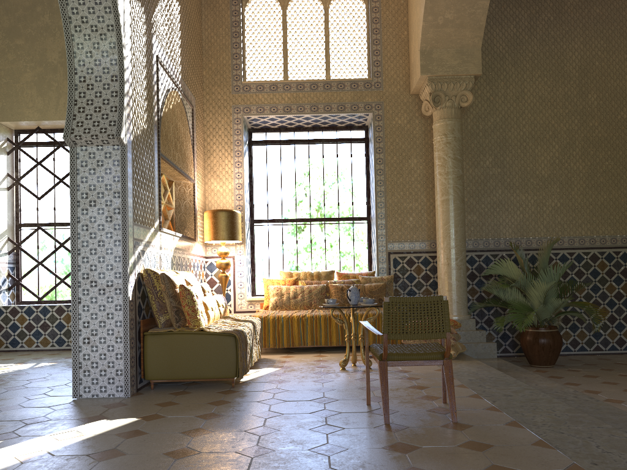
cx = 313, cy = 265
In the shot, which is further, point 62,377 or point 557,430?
point 62,377

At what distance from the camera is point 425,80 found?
1092cm

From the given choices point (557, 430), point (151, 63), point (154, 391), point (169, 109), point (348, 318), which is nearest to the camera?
point (557, 430)

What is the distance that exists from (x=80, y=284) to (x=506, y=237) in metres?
8.66

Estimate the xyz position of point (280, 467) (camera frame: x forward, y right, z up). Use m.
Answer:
(4.02, -0.24, -1.50)

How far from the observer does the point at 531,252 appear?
11.7m

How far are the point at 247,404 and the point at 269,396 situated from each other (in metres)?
0.42

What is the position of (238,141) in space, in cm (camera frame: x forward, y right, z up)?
(1172, -162, 267)

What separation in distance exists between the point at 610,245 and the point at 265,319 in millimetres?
7575

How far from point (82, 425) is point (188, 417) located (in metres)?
1.02

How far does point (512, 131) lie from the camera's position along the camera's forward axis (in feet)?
38.5

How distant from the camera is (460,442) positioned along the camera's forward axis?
14.8 ft

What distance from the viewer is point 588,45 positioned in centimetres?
1178

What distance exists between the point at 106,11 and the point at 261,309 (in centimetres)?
621

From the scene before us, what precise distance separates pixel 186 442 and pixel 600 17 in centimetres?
1234

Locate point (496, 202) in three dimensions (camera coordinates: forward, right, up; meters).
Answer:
(11.69, 3.94, 1.36)

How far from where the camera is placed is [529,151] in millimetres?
11721

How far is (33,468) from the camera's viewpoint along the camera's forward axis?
413 centimetres

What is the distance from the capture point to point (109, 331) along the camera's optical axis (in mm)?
6628

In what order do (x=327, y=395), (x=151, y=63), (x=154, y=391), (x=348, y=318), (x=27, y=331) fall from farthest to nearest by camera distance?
(x=27, y=331) → (x=348, y=318) → (x=151, y=63) → (x=154, y=391) → (x=327, y=395)

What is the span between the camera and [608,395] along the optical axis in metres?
7.74

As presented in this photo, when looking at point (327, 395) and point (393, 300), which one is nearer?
point (393, 300)

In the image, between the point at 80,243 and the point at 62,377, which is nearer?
the point at 80,243
